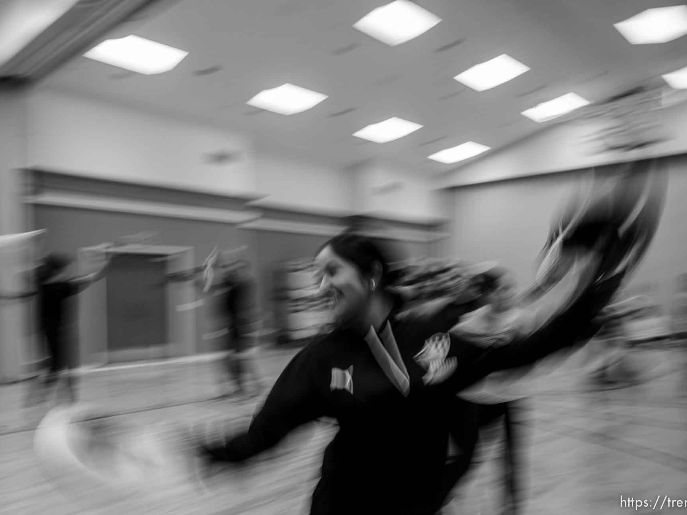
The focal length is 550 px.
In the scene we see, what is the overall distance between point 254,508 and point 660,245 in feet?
13.2

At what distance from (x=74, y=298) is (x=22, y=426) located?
4.60ft

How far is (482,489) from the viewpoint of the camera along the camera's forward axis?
325 cm

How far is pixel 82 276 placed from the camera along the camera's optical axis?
600 cm

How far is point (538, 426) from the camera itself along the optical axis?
479cm

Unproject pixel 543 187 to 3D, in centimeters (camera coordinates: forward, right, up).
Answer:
(511, 188, 66)

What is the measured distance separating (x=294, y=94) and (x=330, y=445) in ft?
27.2

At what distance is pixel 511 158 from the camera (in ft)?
15.6

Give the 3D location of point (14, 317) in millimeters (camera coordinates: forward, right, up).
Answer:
(8183, -4822, -887)

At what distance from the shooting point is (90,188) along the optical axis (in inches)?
362

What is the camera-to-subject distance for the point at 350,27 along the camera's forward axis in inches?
293

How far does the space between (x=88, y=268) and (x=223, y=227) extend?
268cm

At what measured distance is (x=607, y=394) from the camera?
6.25 metres

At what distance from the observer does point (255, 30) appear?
7.47 metres

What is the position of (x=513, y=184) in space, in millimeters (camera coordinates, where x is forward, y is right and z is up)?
(5218, 1623, 703)

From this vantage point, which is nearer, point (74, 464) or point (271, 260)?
point (74, 464)

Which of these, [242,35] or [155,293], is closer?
[242,35]

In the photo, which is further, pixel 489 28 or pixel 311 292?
pixel 489 28

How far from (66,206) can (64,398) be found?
4039mm

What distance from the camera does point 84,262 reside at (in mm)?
9234

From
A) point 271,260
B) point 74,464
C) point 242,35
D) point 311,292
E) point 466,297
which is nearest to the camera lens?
point 74,464

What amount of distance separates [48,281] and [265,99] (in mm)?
4841

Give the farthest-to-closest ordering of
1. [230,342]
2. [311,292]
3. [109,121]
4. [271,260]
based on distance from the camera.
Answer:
[271,260], [109,121], [230,342], [311,292]
